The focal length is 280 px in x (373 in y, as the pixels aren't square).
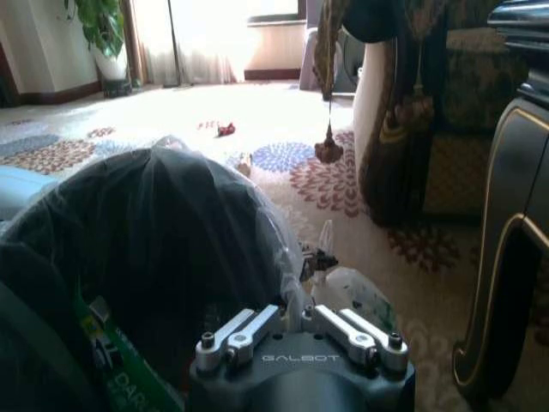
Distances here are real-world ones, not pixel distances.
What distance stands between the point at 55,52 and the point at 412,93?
3.556m

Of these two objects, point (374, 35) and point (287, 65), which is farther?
point (287, 65)

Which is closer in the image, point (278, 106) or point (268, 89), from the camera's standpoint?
point (278, 106)

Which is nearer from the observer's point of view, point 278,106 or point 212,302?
point 212,302

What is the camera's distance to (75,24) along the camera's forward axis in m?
3.080

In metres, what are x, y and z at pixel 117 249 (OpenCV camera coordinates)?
(-0.128, 0.021, 0.225)

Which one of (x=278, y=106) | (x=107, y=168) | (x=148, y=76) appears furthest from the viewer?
(x=148, y=76)

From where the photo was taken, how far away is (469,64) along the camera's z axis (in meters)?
0.735

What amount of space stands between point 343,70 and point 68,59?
292.8 centimetres

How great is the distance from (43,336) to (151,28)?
391.9 cm

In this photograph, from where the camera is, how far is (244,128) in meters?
1.928

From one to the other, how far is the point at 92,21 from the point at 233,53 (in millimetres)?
1432

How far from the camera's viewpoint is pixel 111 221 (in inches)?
8.68

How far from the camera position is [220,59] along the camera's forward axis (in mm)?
3343

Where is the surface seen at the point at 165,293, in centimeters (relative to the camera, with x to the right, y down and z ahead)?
(-9.4, 5.0, 23.5)

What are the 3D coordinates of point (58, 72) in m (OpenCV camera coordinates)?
(-2.309, -1.121, 2.939)

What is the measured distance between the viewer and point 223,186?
21.3 cm

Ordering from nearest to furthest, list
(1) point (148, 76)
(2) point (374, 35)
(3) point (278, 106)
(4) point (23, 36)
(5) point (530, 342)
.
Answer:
(5) point (530, 342) < (2) point (374, 35) < (3) point (278, 106) < (4) point (23, 36) < (1) point (148, 76)

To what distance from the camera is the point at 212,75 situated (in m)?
3.430

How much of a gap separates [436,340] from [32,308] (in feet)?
2.320

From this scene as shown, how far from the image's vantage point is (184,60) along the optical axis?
3.463 meters

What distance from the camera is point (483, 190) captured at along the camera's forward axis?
87.3cm

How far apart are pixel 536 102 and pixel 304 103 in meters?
2.105
